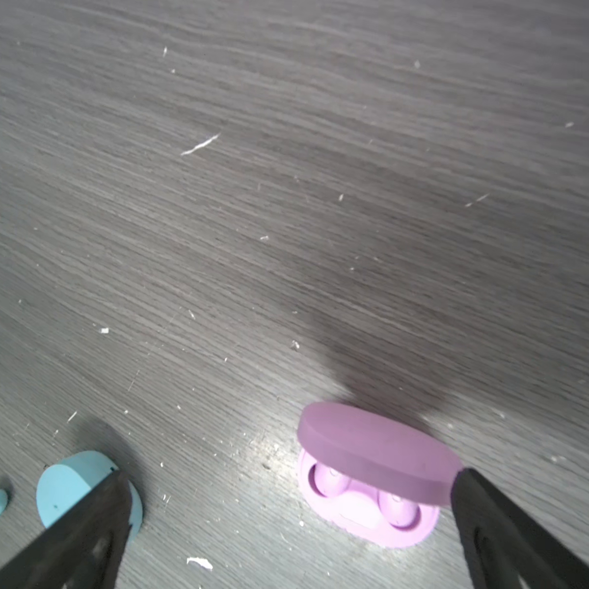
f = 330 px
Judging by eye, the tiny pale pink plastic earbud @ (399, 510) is 12.6 cm from the camera.
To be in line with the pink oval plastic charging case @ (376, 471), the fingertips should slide 2.4 cm right.
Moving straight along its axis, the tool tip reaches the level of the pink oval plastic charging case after 0.9 cm.
